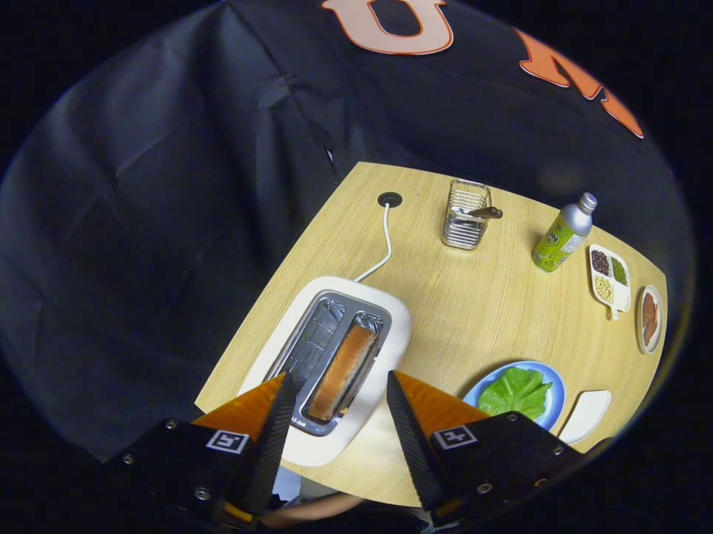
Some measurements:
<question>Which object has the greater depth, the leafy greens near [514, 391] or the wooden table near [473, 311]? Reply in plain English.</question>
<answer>Comparing how far the leafy greens near [514, 391] and the wooden table near [473, 311] are from the camera, the farther is the wooden table.</answer>
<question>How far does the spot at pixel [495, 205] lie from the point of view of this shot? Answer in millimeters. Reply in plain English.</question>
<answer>The depth at the spot at pixel [495, 205] is 480 mm.</answer>
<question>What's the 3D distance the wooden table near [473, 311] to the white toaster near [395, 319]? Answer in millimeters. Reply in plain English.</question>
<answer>The wooden table near [473, 311] and the white toaster near [395, 319] sit about 227 mm from each other.</answer>
